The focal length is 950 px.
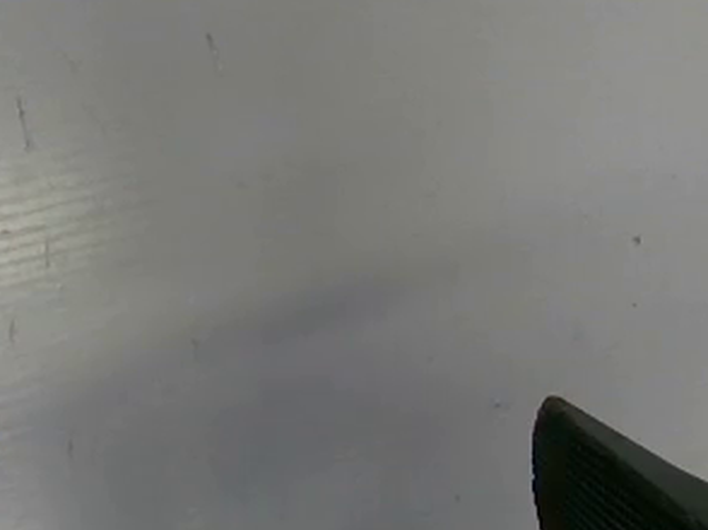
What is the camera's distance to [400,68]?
1.056ft

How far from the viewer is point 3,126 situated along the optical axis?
289 millimetres

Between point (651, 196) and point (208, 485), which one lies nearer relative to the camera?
point (208, 485)

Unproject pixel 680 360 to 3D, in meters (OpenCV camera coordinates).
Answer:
(0.116, 0.034, 0.344)

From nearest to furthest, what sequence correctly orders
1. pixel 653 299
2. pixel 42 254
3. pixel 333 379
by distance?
pixel 42 254
pixel 333 379
pixel 653 299

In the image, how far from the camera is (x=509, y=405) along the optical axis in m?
0.327

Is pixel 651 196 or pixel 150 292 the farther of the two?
pixel 651 196

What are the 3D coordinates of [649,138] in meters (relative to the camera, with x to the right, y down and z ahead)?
(0.104, -0.045, 0.344)

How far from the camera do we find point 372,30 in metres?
0.320

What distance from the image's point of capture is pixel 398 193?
0.320m

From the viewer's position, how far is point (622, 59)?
0.342 meters

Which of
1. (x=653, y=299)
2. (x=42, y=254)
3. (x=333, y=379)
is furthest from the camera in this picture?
(x=653, y=299)

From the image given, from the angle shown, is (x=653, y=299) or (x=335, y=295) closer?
(x=335, y=295)

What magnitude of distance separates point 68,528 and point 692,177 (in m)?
0.247

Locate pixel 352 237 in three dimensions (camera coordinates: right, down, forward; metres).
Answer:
(-0.001, -0.009, 0.316)

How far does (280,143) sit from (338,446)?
0.102 meters

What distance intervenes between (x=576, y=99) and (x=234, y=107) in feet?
0.395

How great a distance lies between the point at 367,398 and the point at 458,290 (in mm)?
48

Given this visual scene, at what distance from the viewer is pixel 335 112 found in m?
0.316

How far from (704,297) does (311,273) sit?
14.5cm

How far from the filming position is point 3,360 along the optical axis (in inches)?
11.28

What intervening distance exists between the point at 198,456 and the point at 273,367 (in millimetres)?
38

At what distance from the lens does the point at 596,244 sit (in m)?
0.337
